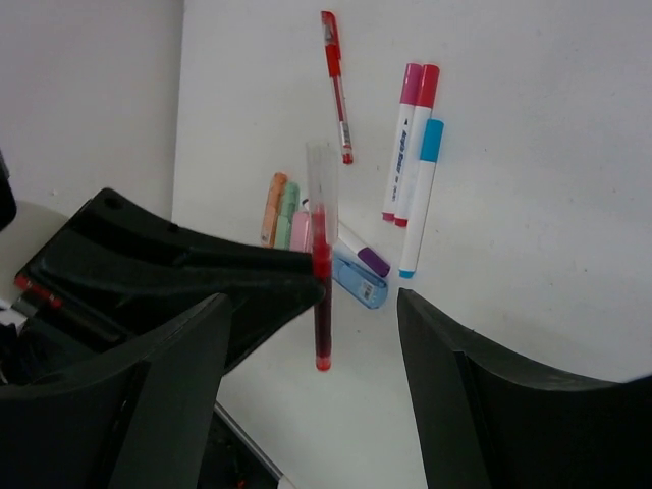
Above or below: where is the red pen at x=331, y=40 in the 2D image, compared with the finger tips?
Above
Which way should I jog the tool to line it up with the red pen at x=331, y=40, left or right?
Right
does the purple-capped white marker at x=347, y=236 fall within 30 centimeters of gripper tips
Yes
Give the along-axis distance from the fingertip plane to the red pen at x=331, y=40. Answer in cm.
30.3 centimeters
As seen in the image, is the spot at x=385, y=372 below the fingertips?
Yes
